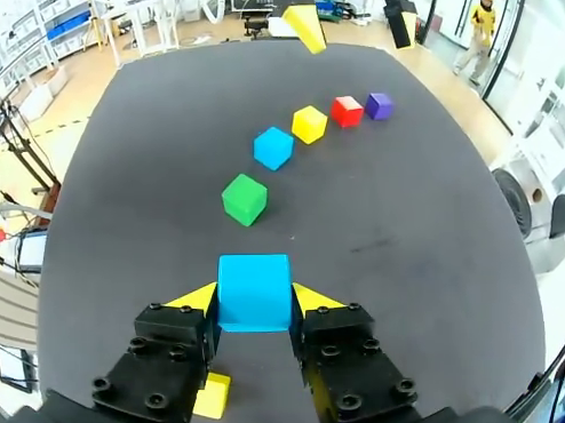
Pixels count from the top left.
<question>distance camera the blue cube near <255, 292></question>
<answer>approximately 91 mm</answer>
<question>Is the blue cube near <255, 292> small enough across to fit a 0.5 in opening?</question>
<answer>no</answer>
